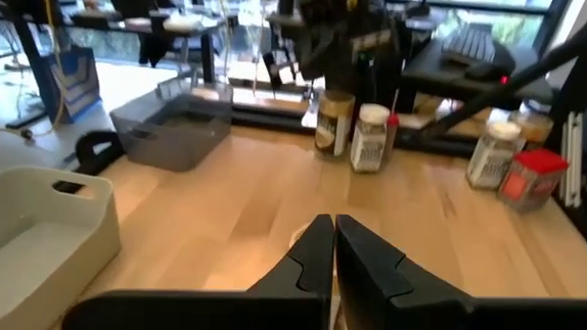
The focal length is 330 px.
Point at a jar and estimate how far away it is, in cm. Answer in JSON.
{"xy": [499, 145], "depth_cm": 49.2}
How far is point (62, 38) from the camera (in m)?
2.374
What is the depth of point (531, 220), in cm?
47.7
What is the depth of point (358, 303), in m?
0.077
